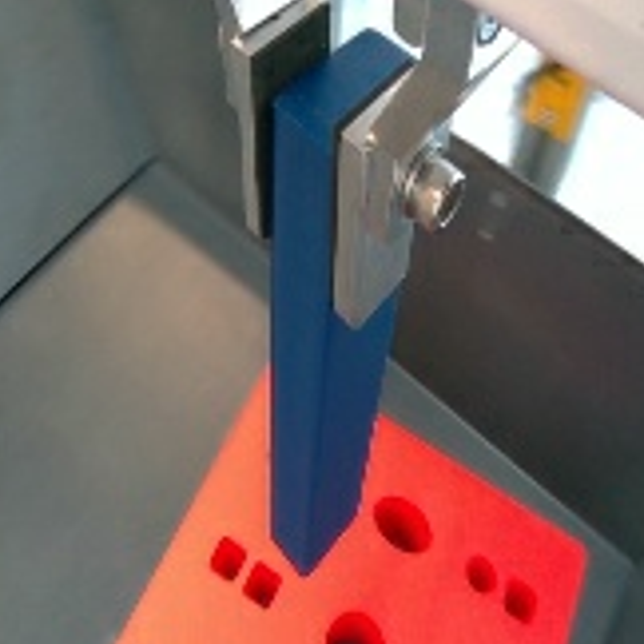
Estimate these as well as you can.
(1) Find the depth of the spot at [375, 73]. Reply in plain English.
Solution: It's 13.7 cm away.
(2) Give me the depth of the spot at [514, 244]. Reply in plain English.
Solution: It's 41.7 cm away.
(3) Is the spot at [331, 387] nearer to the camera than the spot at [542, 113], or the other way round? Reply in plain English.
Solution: I'd say the spot at [331, 387].
